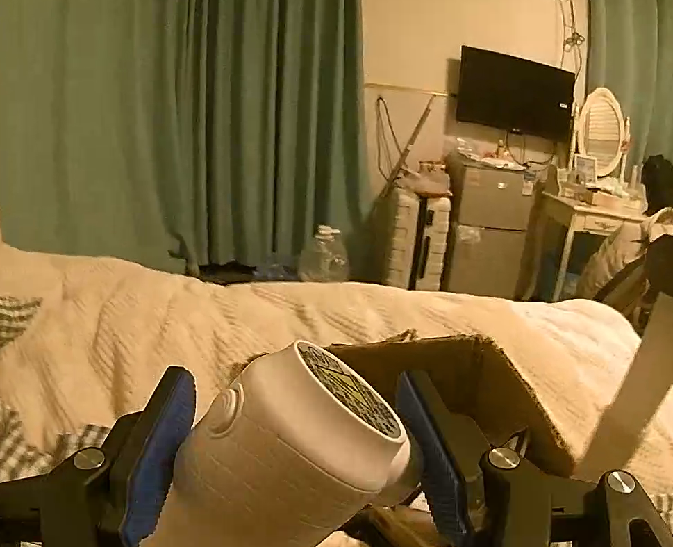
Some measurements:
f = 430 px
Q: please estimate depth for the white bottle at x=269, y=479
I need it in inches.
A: It's 3.1 in away.
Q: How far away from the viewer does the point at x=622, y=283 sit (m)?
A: 1.389 m, roughly.
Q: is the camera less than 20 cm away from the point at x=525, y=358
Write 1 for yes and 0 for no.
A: 0
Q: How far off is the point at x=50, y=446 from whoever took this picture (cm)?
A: Estimated at 35.0 cm.
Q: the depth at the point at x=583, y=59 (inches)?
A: Looks like 74.9 in.
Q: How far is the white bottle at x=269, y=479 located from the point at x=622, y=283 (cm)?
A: Approximately 173.0 cm.
